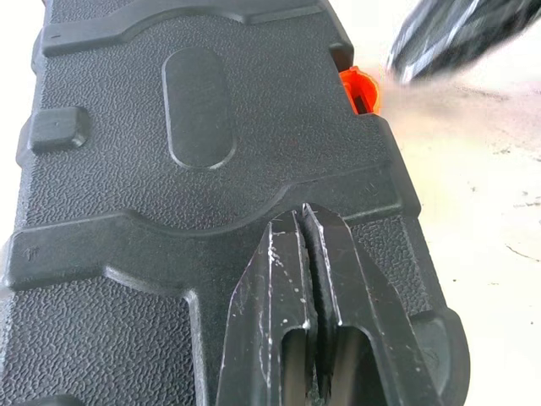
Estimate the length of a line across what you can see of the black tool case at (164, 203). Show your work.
Real size ≈ 13.2 cm
Edges: (19, 203), (418, 203)
Apparent size = 418 − 19 = 399 px
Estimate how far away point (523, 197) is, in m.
0.16
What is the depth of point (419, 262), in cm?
10.4
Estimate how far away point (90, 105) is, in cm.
12.9
